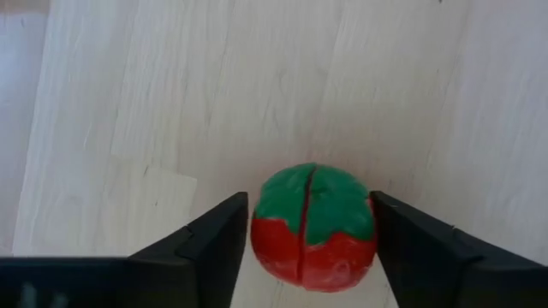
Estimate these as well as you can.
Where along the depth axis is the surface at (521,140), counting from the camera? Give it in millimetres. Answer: 105 mm
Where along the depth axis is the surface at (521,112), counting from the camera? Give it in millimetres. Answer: 105 mm
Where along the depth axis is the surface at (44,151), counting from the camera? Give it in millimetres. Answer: 135 mm
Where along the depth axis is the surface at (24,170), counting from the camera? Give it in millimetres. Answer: 137 mm
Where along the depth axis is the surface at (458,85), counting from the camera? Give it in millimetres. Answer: 108 mm
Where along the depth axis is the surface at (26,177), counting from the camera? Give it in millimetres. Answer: 137 mm
